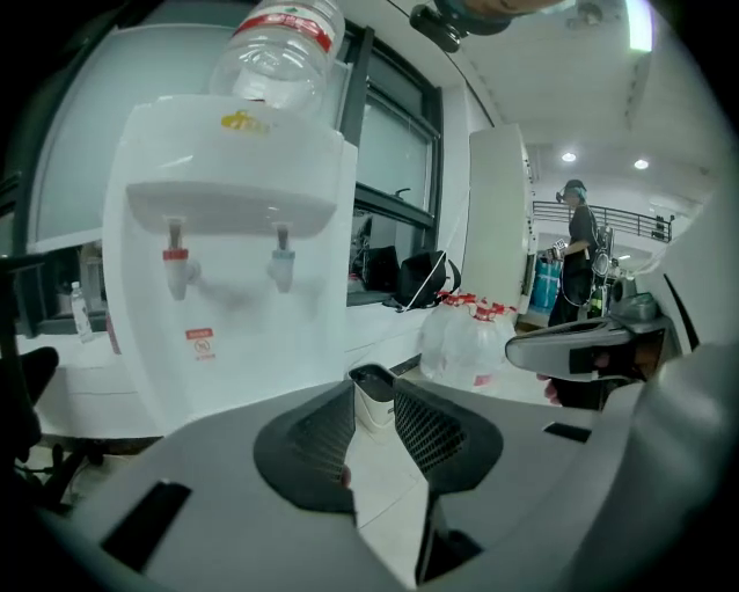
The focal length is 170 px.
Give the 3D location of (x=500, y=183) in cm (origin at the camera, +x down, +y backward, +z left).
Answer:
(-78.7, -93.4, -91.8)

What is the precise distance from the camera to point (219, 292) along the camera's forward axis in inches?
6.67

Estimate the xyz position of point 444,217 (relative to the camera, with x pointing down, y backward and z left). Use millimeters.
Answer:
(-624, -1262, -590)

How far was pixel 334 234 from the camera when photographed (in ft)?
0.707

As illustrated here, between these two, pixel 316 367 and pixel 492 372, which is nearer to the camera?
pixel 316 367

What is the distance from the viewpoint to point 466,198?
1122 mm

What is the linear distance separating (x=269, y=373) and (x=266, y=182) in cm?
24.4

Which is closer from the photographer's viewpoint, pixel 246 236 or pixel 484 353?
pixel 246 236

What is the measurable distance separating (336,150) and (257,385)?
33.5 centimetres

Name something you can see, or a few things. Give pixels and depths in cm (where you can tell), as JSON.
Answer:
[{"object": "person", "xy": [575, 250]}, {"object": "red tap", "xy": [174, 264]}, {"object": "clear bottle", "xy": [283, 46]}, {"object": "blue tap", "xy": [280, 262], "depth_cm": 17.1}]

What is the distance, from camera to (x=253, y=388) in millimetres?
212

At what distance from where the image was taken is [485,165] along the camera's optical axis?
3.197ft

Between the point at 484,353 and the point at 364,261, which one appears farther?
the point at 364,261

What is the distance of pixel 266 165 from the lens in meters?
0.139

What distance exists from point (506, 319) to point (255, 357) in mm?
981

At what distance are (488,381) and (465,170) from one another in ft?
4.689

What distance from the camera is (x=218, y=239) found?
0.155m

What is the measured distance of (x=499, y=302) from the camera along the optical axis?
41.55 inches
